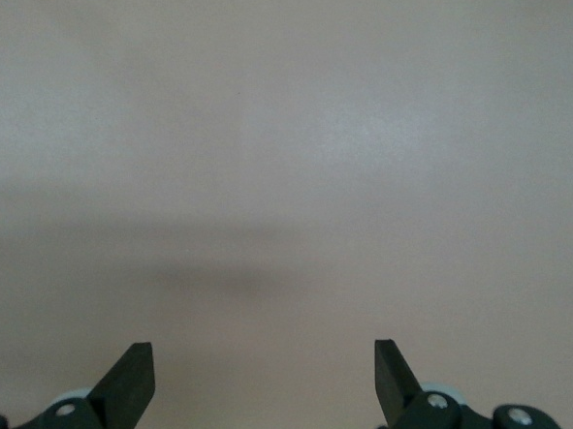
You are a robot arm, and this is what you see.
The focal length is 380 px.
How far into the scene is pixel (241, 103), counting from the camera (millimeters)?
605 millimeters, roughly.
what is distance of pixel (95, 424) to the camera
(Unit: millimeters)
Around 98 millimeters.
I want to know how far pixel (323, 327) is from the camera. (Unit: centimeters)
Maybe 64 centimeters.
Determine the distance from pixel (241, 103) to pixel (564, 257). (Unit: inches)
About 23 inches apart.
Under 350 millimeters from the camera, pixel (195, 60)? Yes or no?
no
